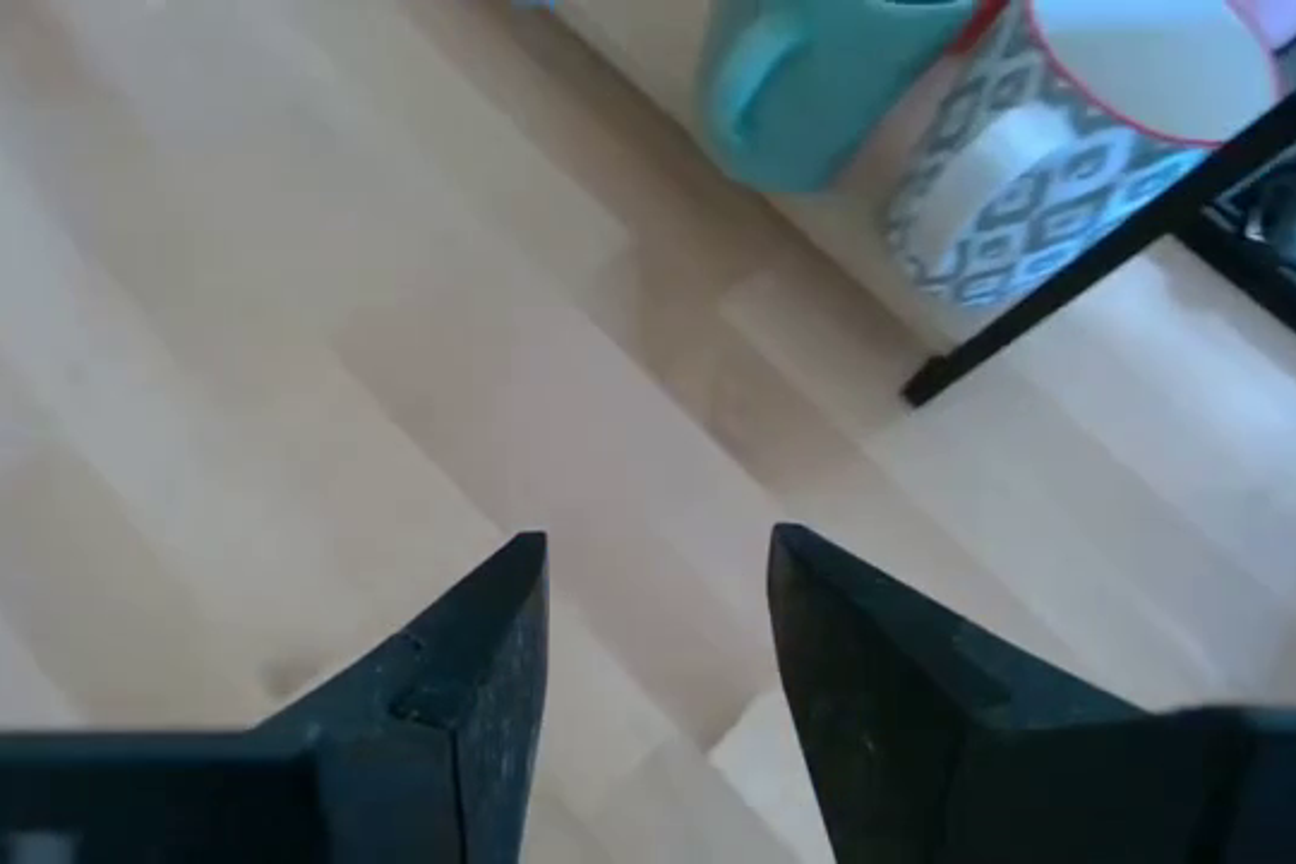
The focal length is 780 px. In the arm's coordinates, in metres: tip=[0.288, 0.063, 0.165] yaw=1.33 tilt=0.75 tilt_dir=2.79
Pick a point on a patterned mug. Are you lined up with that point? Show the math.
Patterned mug: at (1112, 85)
Where the gripper would land if lowered straight down: (562, 677)
Gap right in the image: about 0.145 m
Gap up in the image: about 0.153 m
Image right, in the arm's axes = (cos(yaw), sin(yaw)) = (cos(1.33), sin(1.33)) = (0.238, 0.971)
Image up, in the arm's axes = (-sin(yaw), cos(yaw)) = (-0.971, 0.238)
Move = gap right * image right + gap up * image up = 0.145 * (0.238, 0.971) + 0.153 * (-0.971, 0.238) = (-0.114, 0.177) m
New position = tip + move = (0.288, 0.063) + (-0.114, 0.177) = (0.174, 0.240) m
Length of the move = sqrt((-0.114)^2 + 0.177^2) = 0.211 m
Lined up (within 0.02 m)? 0.211 >= 0.02, so no
